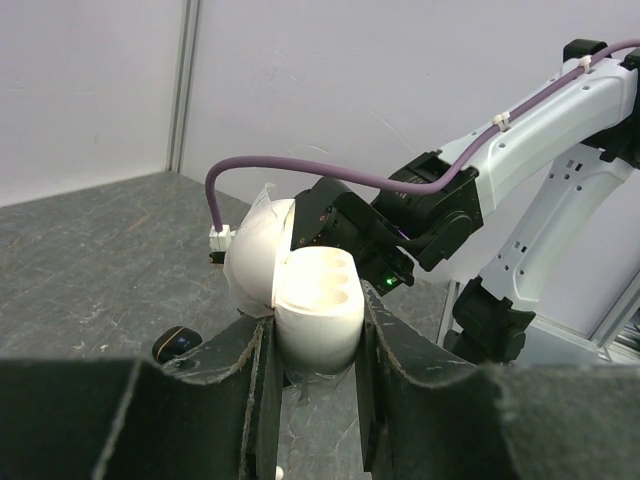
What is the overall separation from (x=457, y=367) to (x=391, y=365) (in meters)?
0.012

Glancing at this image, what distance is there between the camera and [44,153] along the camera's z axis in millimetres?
684

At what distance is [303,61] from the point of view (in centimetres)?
79.9

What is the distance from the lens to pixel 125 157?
2.802 feet

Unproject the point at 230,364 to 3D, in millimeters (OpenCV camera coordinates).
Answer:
(-19, 24, 76)

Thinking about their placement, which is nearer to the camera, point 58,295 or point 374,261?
point 374,261

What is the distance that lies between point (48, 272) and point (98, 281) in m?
0.063

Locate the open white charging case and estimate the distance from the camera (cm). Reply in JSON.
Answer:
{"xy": [317, 305], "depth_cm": 10.3}

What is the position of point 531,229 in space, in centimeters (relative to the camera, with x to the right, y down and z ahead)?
(23.5, -1.4, 44.5)

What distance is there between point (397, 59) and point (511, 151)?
487mm

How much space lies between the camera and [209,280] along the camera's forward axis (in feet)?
1.977

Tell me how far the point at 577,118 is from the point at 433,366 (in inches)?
14.05

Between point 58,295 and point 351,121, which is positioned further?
point 351,121

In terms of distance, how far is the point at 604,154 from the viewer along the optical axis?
0.384 metres

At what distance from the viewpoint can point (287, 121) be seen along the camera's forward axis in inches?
33.59

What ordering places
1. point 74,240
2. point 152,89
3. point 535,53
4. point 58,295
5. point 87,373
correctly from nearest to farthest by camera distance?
point 87,373 → point 58,295 → point 74,240 → point 535,53 → point 152,89

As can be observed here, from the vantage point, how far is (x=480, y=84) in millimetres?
698

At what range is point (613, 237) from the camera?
2.283 feet
